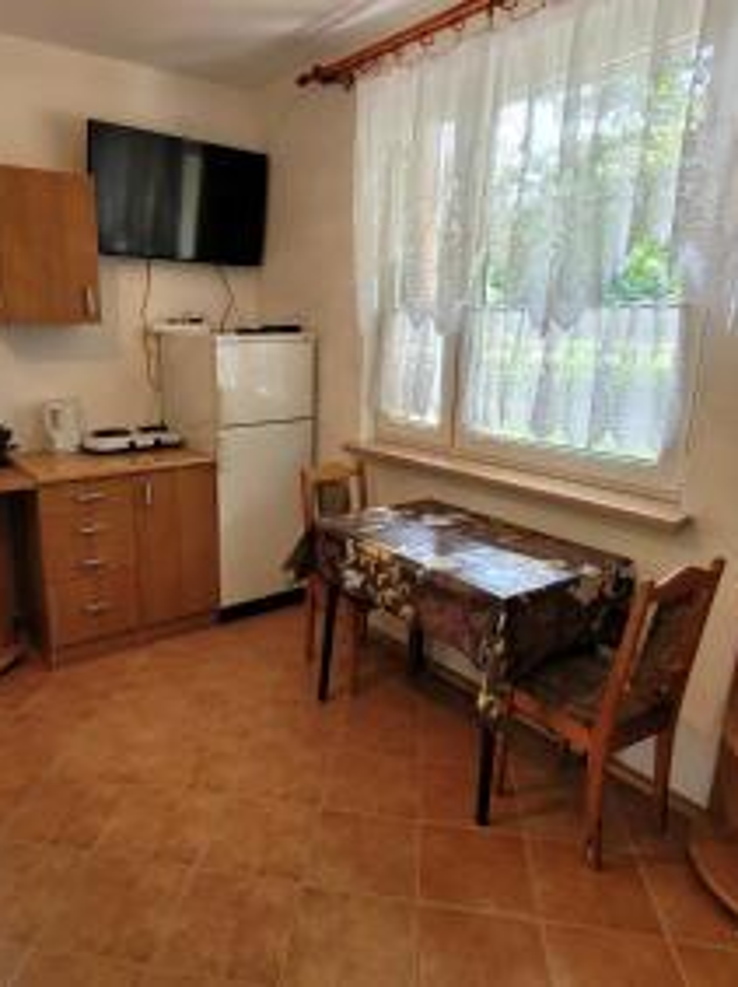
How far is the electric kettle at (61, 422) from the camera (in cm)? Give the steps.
Edge pixels: (61, 398), (61, 452)
True size ≈ 24.4 cm
Size in the image = 452 - 398 = 54 px
Focal length ≈ 690 px
Depth = focal length * true size / size in the image = 690 * 24.4 / 54 = 311.8 cm
